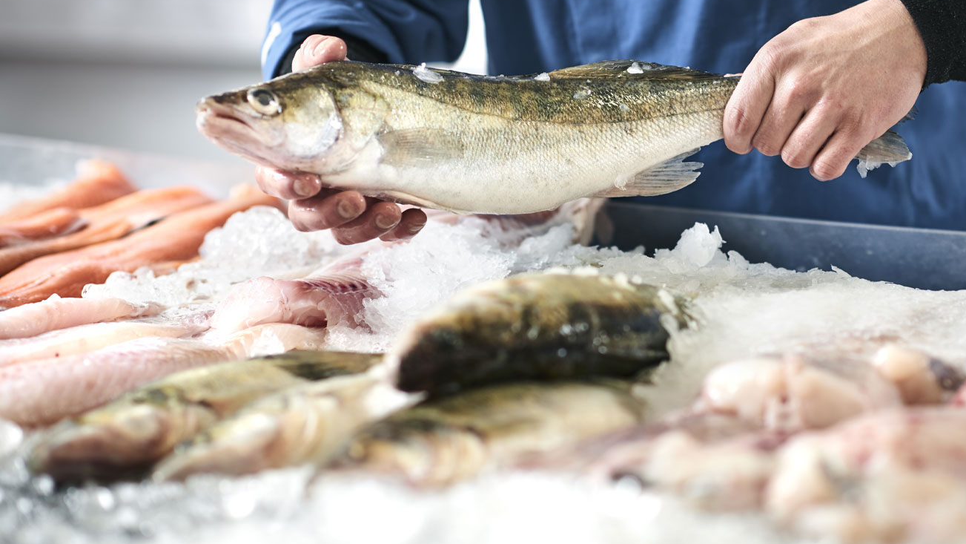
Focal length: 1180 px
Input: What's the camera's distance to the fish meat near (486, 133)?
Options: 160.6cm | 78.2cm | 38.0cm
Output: 78.2cm
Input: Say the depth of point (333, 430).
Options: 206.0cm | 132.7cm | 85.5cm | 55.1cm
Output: 55.1cm
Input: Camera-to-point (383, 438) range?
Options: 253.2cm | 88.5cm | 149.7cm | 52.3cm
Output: 52.3cm
